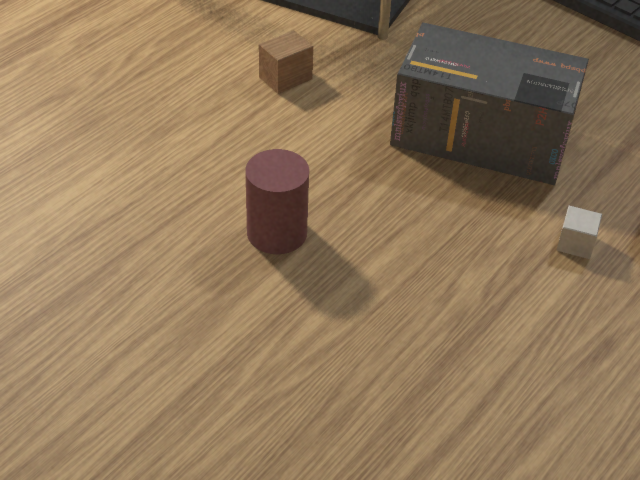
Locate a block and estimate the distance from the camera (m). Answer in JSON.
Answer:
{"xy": [579, 232], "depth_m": 0.728}

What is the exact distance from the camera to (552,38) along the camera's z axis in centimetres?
92.7

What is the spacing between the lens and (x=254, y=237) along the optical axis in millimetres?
733

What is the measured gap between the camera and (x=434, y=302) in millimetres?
710

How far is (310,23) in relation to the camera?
36.65 inches

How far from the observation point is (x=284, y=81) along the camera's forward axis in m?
0.855

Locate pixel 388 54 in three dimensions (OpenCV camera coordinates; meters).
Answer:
(0.058, -0.157, 0.903)

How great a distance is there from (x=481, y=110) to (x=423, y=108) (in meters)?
0.044

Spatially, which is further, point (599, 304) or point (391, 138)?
point (391, 138)

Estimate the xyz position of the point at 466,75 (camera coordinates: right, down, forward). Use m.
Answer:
(0.106, -0.119, 0.772)

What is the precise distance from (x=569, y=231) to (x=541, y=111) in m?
0.089

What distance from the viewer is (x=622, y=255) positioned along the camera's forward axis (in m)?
0.746

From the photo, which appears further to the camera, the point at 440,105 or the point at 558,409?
the point at 440,105

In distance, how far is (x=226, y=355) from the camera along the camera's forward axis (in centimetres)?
67.4

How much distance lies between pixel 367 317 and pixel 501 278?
0.100m

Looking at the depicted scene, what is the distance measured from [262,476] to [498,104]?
319 millimetres

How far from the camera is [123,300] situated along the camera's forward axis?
2.305 feet

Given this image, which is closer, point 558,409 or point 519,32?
point 558,409
